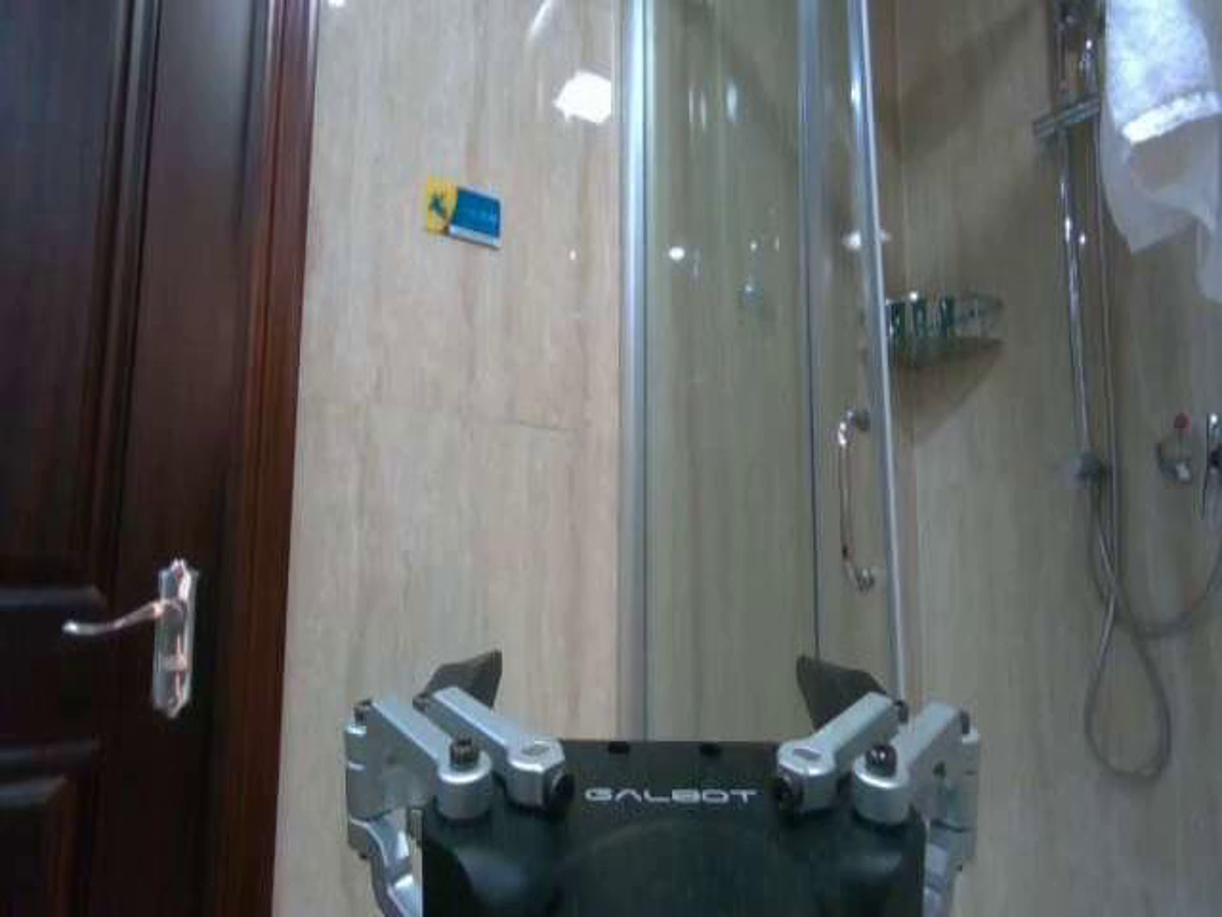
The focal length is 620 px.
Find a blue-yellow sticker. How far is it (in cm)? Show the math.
Position in the image: (455, 211)
Endpoints: (426, 203), (499, 220)
Size in the image = sqrt((499 - 426)^2 + (220 - 203)^2) = 75 px
True size ≈ 11.2 cm
Distance from the camera = focal length * true size / size in the image = 620 * 11.2 / 75 = 92.6 cm
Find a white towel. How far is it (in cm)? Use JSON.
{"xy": [1159, 134], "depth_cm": 51.0}
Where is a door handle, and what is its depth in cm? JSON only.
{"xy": [172, 612], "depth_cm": 79.2}
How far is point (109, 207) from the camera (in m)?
0.808
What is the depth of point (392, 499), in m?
0.870
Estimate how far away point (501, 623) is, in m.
0.936
